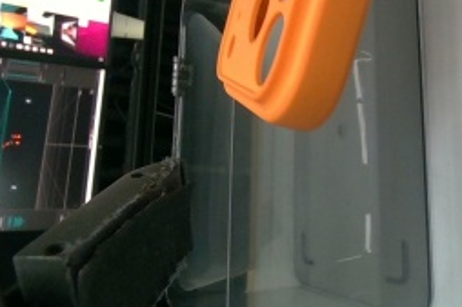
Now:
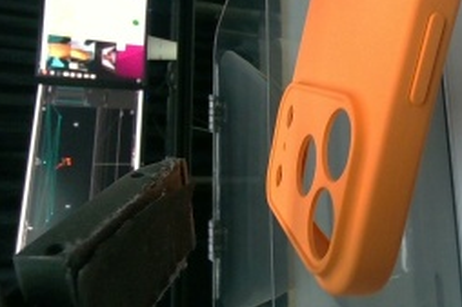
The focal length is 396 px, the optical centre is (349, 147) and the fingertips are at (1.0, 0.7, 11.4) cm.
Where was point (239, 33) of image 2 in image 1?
[208, 1]
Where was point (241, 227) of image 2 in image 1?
[202, 208]
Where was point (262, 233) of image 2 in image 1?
[223, 211]
